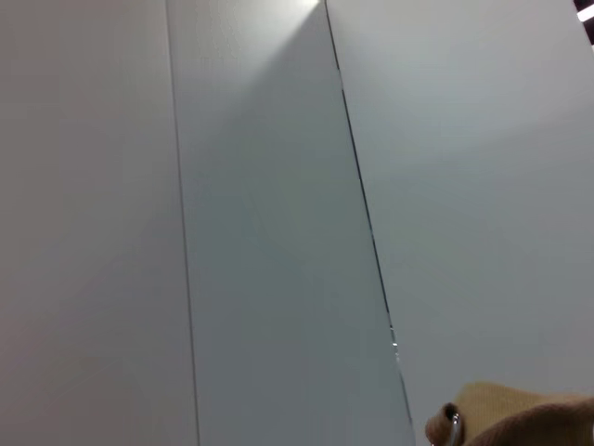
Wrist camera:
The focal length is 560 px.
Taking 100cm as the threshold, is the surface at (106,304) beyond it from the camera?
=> No.
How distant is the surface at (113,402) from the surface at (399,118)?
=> 65.5cm.
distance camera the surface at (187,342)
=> 60.8cm.
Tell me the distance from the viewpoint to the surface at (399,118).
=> 96.0cm.
